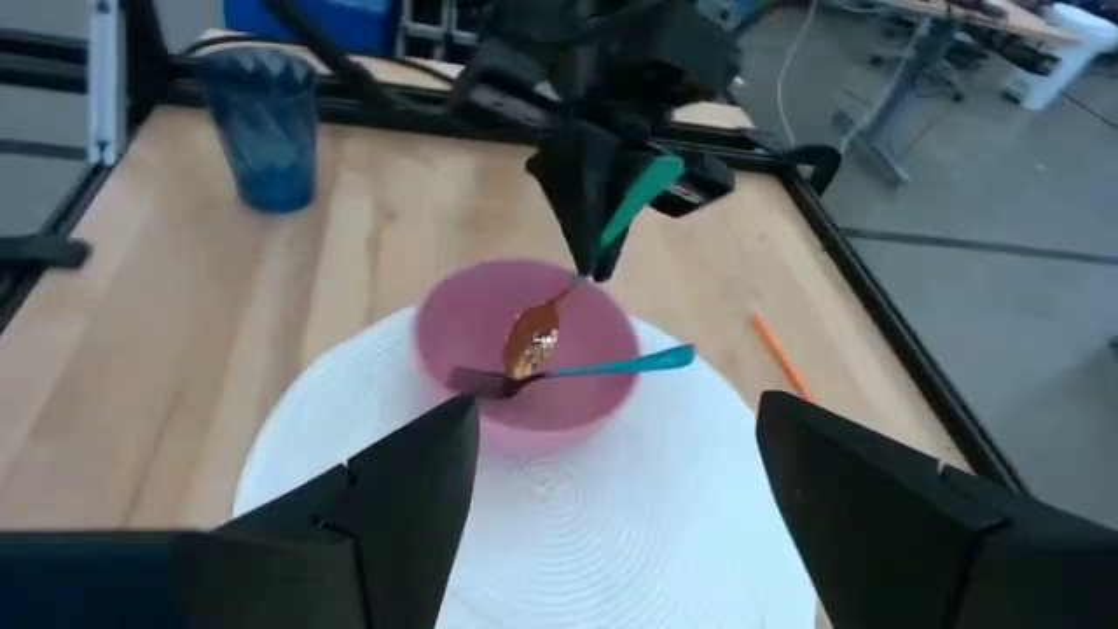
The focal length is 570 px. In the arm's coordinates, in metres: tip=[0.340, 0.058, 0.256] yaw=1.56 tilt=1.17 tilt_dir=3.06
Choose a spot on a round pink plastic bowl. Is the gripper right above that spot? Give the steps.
Round pink plastic bowl: at (596, 329)
Where the gripper would land: below the picture
Gap right in the picture ≈ 0.048 m
Gap up in the picture ≈ 0.225 m
Picture right, in the arm's axes = (cos(yaw), sin(yaw)) = (cos(1.56), sin(1.56)) = (0.011, 1.000)
Picture up, in the arm's axes = (-sin(yaw), cos(yaw)) = (-1.000, 0.011)
Move = gap right × picture right + gap up × picture up = 0.048 × (0.011, 1.000) + 0.225 × (-1.000, 0.011) = (-0.224, 0.050) m
Target = tip + move = (0.340, 0.058) + (-0.224, 0.050) = (0.116, 0.108) m
Distance to move = √((-0.224)² + 0.050²) = 0.230 m
Lined up (within 0.02 m)? 0.230 ≥ 0.02, so no
